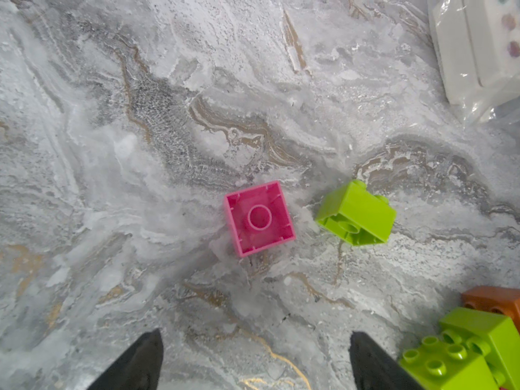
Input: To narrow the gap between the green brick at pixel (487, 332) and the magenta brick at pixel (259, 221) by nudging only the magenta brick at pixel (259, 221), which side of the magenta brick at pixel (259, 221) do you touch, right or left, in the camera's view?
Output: Left.
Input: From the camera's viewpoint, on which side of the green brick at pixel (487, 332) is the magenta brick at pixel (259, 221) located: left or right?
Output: Left.
